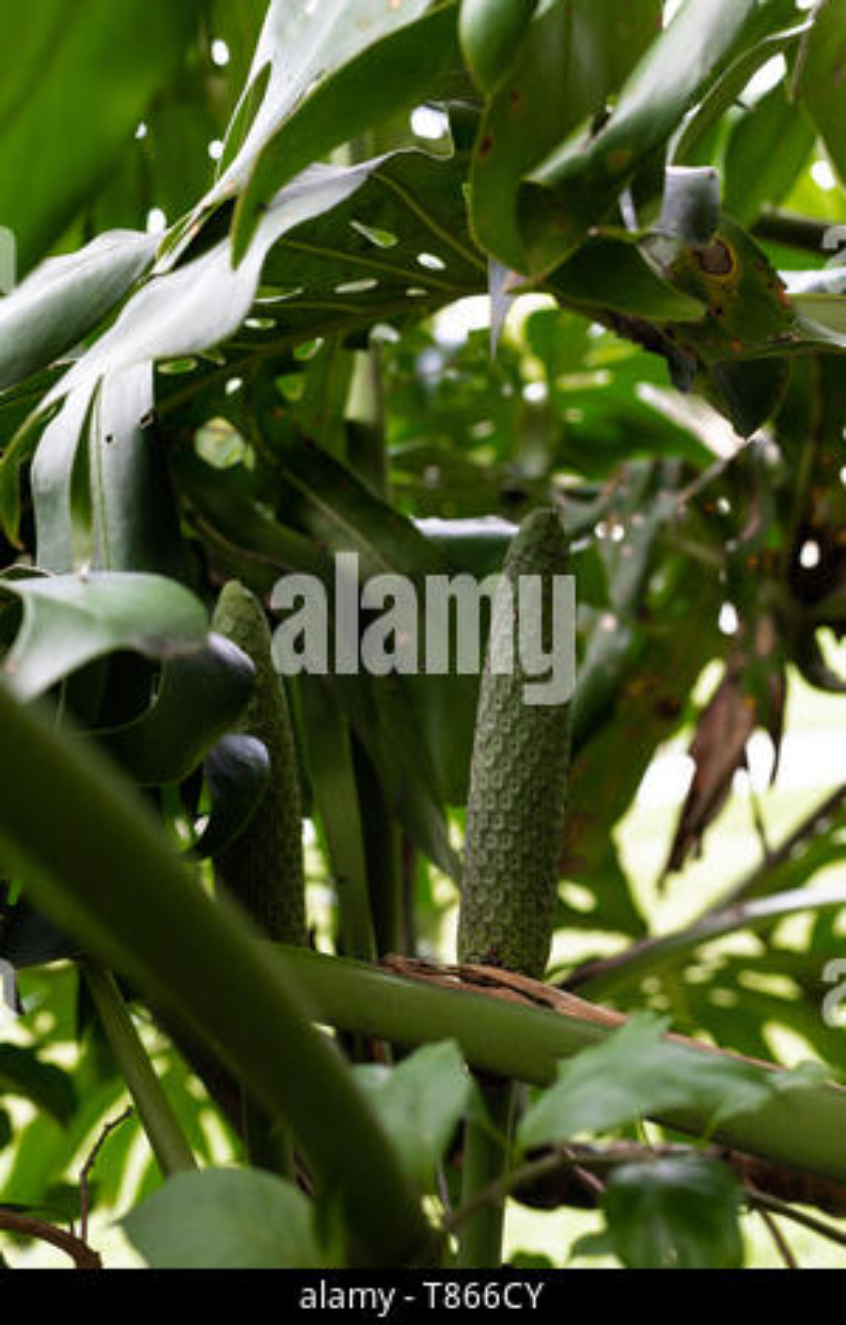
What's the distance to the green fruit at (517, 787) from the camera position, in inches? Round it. 44in.
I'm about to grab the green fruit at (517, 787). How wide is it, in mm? 45mm.
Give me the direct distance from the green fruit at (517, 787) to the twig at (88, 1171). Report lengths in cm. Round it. 29cm.
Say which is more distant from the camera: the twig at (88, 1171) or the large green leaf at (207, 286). The twig.
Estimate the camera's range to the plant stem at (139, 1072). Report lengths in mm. 1085mm.
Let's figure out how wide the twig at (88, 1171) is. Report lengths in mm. 4mm.
